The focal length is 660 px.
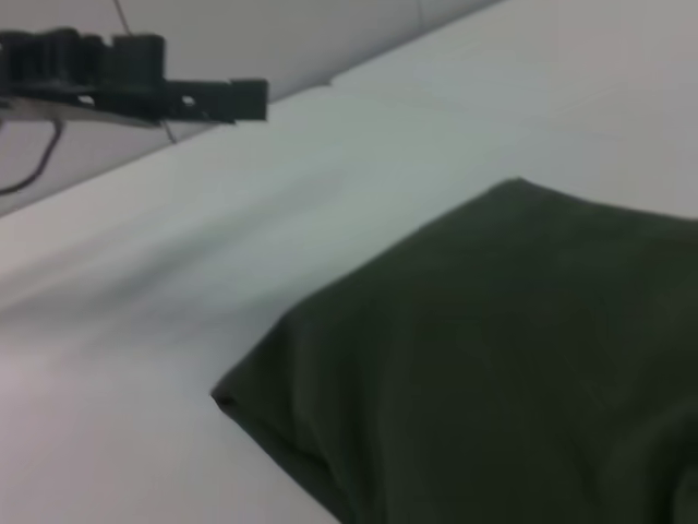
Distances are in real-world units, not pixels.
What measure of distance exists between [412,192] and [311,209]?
0.275 ft

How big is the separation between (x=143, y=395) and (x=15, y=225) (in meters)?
0.400

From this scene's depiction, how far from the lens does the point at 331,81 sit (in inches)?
33.76

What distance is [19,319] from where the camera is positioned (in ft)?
1.630

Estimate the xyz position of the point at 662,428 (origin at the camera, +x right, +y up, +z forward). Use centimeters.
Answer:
(10.8, -5.8, 23.4)

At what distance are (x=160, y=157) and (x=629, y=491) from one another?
2.132 ft

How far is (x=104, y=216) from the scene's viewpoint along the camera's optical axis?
2.097ft

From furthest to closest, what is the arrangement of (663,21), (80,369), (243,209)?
(663,21) → (243,209) → (80,369)

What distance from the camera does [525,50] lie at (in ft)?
2.457

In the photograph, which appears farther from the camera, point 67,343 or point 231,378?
point 67,343

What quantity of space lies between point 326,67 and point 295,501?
0.696m

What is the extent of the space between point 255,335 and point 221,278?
0.090 metres

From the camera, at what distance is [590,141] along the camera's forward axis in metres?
0.503

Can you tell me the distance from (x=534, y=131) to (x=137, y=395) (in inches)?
14.57

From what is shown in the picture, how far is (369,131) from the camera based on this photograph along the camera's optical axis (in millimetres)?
658

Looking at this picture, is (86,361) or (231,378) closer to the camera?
(231,378)

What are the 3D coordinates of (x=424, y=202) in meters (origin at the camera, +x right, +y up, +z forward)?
(0.051, 0.045, 0.487)

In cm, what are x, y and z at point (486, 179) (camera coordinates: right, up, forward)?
(9.8, 6.3, 49.2)

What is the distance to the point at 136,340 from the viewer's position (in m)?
0.425

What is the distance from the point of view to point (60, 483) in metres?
0.325

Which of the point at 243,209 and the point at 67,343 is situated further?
the point at 243,209

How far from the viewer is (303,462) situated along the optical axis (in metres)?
0.291

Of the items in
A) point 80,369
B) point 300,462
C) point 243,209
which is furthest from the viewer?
point 243,209
